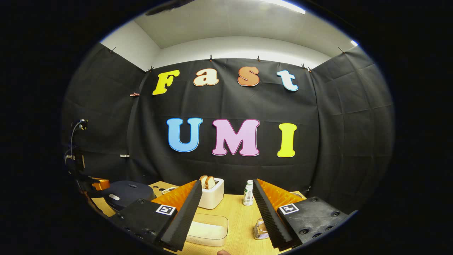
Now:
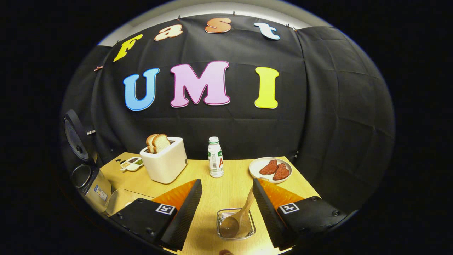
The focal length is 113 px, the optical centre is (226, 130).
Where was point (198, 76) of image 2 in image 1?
[235, 132]
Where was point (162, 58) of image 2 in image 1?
[204, 108]
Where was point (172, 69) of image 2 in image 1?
[214, 122]
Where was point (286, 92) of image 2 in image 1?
[301, 143]
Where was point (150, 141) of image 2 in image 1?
[203, 181]
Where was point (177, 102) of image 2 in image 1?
[218, 152]
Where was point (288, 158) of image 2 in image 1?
[301, 192]
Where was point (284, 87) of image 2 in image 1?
[300, 138]
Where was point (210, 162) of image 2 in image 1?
[245, 196]
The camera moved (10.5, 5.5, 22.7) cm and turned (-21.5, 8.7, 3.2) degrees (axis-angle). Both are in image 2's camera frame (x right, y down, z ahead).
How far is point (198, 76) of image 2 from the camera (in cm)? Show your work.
In image 1: (235, 132)
Lens distortion: too large to triangulate
Depth: about 60.0 cm
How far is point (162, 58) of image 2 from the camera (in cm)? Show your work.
In image 1: (204, 108)
Lens distortion: too large to triangulate
Depth: about 52.1 cm
